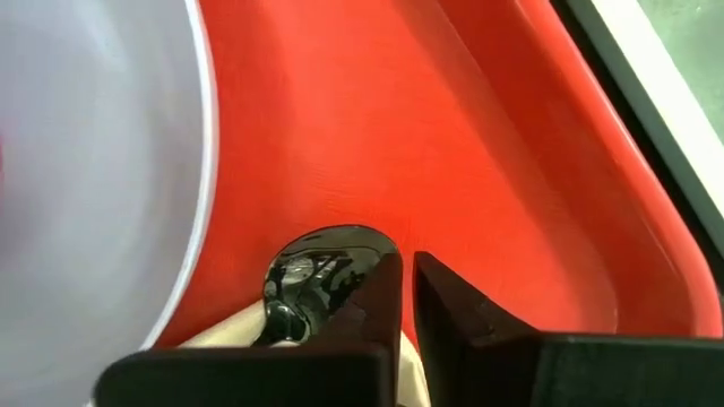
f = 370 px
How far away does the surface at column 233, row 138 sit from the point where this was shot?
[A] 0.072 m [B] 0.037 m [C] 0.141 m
C
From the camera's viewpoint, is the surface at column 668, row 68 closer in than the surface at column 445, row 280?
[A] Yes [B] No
B
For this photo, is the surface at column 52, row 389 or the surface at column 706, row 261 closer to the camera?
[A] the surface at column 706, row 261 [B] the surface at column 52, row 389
A
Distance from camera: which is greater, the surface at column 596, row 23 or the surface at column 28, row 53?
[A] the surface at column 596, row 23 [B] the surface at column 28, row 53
B
